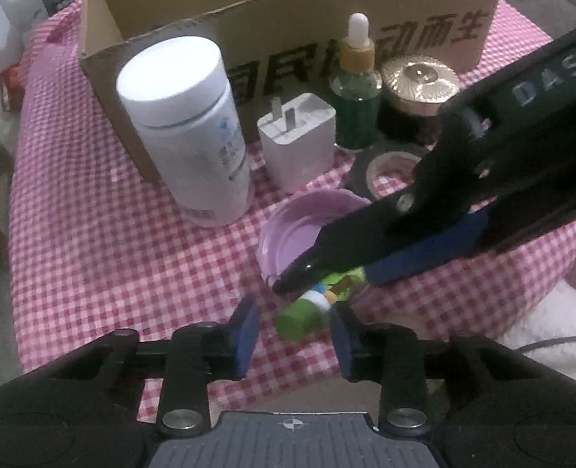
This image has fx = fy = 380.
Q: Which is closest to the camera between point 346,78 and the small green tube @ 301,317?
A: small green tube @ 301,317
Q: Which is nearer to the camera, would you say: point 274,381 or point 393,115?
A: point 274,381
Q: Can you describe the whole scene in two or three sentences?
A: Dark gripper parts reach in from the right and the bottom over a checked cloth, close to a small green and white tube-like object. Around it are a purple ring-shaped item, a white cylindrical container, a little white box-like item, a small glass bottle and a jar-like object with a metallic top. A brown box or tray stands behind them at the top of the view.
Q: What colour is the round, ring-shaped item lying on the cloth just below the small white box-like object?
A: Pale purple
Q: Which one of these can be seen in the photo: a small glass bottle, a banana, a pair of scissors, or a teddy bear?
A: Bottle
